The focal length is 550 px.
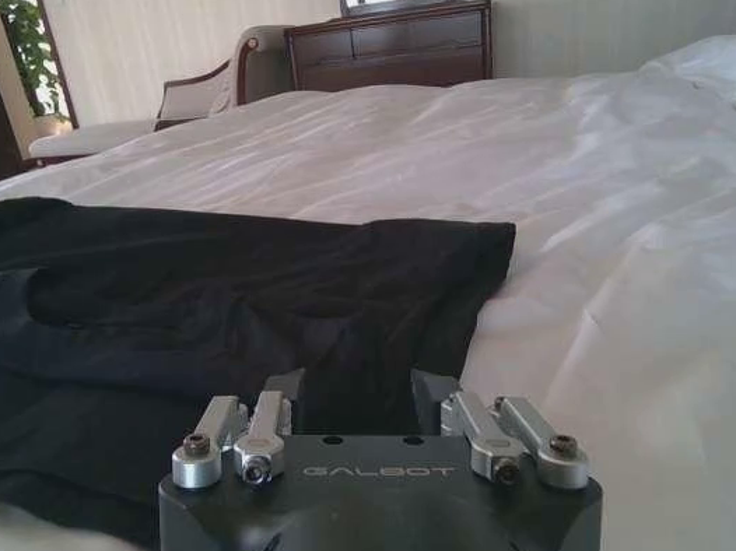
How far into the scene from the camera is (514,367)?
0.986 ft

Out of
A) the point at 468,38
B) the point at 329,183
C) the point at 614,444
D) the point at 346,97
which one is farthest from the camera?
the point at 468,38

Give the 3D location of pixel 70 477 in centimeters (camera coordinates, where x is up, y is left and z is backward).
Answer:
(-9.2, 13.5, -24.1)

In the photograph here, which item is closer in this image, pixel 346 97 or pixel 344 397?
pixel 344 397

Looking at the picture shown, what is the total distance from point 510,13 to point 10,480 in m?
3.581

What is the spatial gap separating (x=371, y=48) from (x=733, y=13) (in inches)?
76.40

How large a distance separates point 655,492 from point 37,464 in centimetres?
27.2

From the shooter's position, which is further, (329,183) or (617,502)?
(329,183)

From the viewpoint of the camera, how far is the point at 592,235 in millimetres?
445

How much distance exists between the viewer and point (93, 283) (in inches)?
17.01

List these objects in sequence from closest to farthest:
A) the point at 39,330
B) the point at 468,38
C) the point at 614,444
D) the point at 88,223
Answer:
the point at 614,444, the point at 39,330, the point at 88,223, the point at 468,38

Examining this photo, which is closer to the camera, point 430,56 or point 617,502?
point 617,502

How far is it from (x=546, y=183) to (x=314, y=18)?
337.8cm

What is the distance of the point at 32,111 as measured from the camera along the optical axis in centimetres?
473.2

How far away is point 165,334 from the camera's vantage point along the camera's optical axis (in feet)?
1.113

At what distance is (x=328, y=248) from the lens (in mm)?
457

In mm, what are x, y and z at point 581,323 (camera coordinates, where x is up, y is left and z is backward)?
(-28, -125, -329)

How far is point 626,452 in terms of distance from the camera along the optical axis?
243mm

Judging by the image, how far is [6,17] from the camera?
4401 millimetres

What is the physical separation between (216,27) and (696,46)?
3.252 meters

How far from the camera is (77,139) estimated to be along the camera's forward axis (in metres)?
3.565

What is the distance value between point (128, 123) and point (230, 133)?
3.318 metres

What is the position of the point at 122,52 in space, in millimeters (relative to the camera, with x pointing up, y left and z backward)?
(1679, 1843, -3947)
